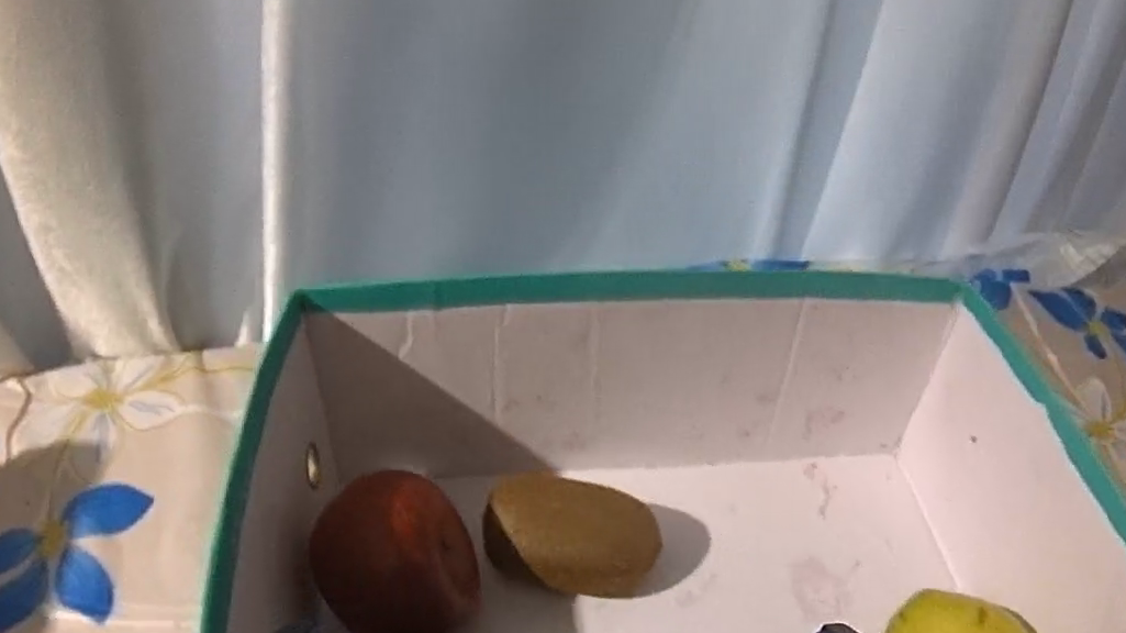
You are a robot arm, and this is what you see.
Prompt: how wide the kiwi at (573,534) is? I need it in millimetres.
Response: Maybe 45 millimetres.

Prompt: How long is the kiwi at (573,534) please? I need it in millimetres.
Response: I'd put the kiwi at (573,534) at 71 millimetres.

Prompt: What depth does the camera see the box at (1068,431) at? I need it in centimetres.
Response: Maybe 26.1 centimetres.

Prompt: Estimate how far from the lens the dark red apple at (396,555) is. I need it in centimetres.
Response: Somewhere near 27.4 centimetres.

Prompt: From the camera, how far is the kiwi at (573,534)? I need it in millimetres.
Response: Depth: 313 millimetres.

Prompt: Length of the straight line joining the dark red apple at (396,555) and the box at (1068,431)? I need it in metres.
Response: About 0.246 metres, straight-line.

